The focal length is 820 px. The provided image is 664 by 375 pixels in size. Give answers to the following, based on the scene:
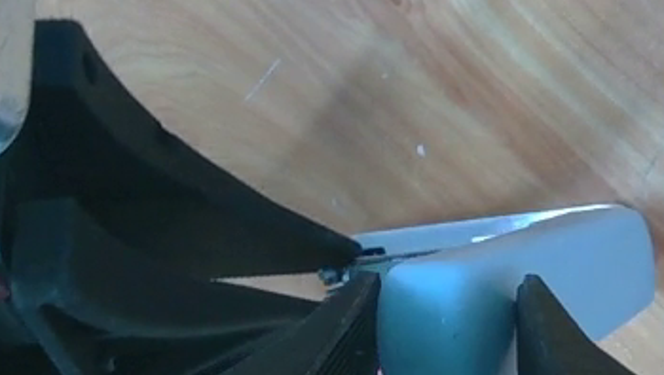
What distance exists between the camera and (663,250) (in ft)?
0.738

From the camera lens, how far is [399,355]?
5.42 inches

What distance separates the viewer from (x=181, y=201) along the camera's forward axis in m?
0.226

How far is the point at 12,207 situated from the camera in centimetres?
17.5

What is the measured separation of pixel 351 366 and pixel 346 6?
0.190m

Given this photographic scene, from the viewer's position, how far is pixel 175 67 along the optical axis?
33.3 centimetres

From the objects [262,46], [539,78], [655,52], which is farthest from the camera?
[262,46]

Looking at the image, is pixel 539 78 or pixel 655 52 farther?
pixel 539 78

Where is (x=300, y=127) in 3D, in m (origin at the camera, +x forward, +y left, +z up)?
(0.299, 0.010, 0.021)

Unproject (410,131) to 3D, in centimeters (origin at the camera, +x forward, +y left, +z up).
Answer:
(27.2, -2.7, 1.9)

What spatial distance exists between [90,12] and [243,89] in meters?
0.089

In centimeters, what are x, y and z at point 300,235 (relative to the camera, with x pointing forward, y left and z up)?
(25.0, 0.8, -1.4)

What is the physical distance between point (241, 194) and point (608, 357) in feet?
0.501

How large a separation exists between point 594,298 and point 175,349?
0.111 metres

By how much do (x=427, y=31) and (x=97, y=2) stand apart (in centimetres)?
15.7

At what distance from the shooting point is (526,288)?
13.1cm

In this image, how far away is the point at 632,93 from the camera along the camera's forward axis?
0.746ft

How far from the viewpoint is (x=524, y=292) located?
13.0cm

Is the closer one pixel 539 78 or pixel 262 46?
pixel 539 78

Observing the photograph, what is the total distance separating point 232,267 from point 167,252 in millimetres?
22

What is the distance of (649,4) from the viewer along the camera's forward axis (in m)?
0.223

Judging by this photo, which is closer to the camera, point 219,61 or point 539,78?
point 539,78

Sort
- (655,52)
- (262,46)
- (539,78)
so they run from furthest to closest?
(262,46), (539,78), (655,52)
